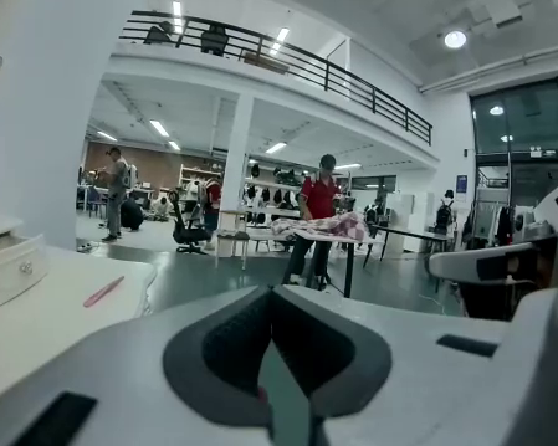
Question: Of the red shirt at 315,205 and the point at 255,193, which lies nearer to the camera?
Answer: red shirt at 315,205

